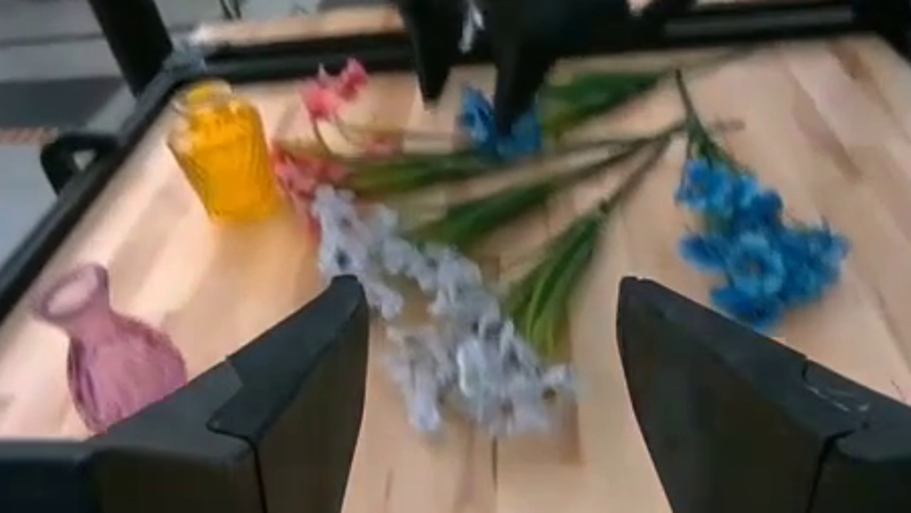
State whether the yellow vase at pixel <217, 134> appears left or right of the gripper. Left.
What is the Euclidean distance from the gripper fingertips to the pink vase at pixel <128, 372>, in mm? 304 mm.
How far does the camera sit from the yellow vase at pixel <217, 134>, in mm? 492 mm.
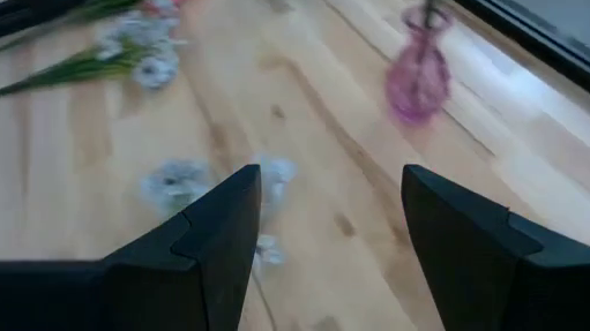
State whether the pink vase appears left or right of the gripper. Right.
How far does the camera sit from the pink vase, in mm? 321 mm.
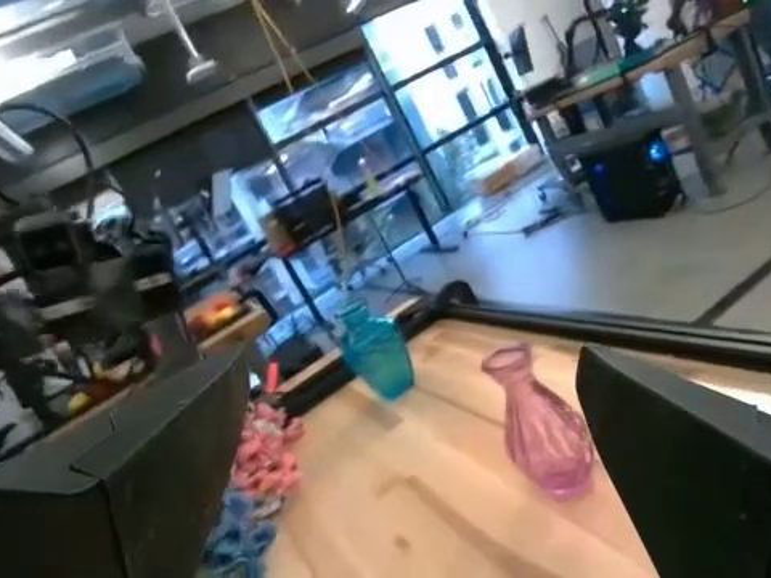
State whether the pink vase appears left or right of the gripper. Right.
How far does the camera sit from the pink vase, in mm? 357 mm.
